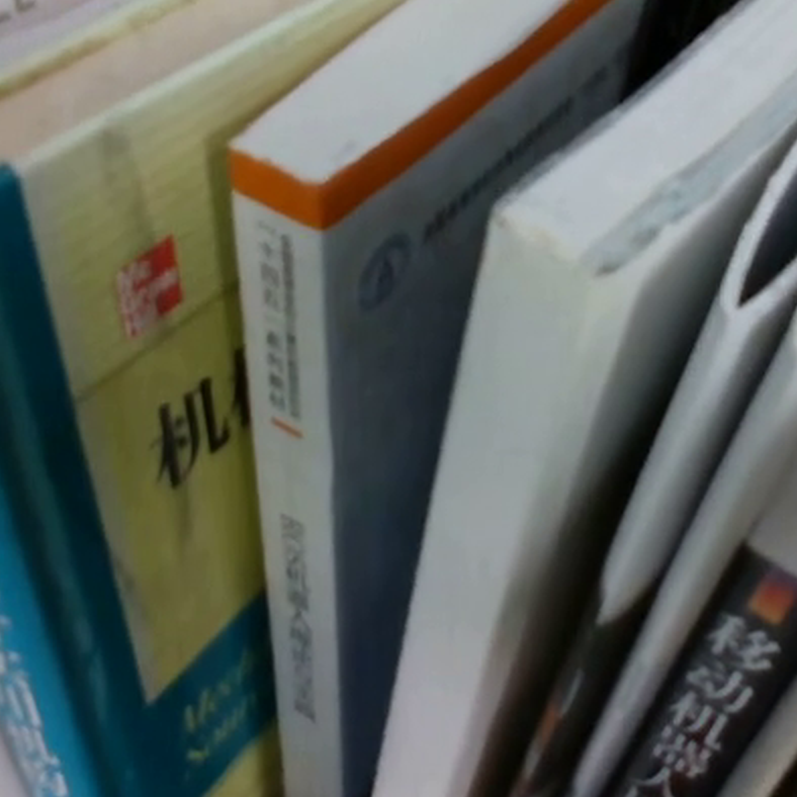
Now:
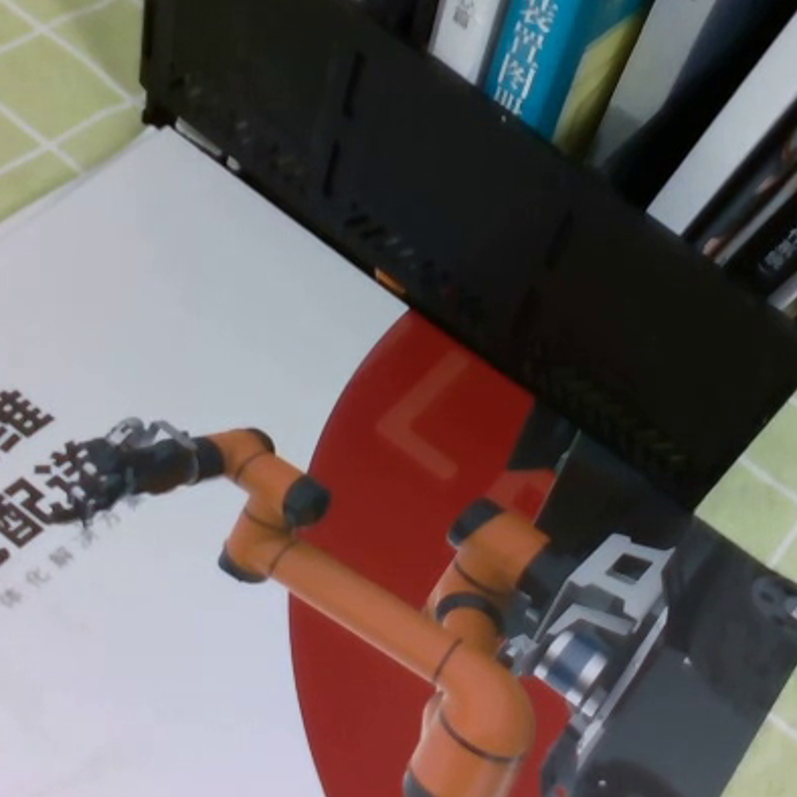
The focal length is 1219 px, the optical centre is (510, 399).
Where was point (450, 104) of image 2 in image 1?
out of view
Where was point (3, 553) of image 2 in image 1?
out of view
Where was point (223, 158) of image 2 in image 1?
out of view
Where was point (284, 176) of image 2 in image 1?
out of view
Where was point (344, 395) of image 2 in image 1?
out of view
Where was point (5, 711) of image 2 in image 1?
out of view
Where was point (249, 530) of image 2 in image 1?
out of view
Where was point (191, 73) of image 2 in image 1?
out of view
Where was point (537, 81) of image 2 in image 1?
out of view
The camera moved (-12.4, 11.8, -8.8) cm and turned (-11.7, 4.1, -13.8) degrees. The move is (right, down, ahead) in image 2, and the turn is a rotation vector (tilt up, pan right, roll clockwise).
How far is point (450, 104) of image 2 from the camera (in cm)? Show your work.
Same point in image 1: out of view, so can't triangulate
Estimated depth ≈ 35.8 cm
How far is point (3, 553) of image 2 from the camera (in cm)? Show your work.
Same point in image 1: out of view, so can't triangulate
Estimated depth ≈ 34.4 cm
